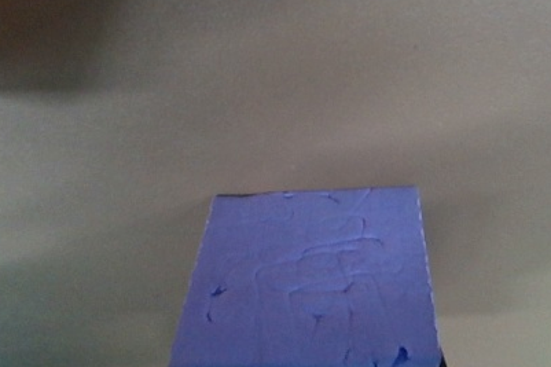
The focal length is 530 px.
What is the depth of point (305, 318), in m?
0.13
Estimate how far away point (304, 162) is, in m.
0.16
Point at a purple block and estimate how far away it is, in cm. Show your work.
Location: (307, 333)
Edges: (174, 341), (434, 328)
Apparent span = sqrt((434 - 174)^2 + (341 - 328)^2) = 260 px
Actual span ≈ 6.1 cm
Distance = focal length * actual span / apparent span = 530 * 6.1 / 260 = 12.4 cm
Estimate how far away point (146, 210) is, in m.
0.17
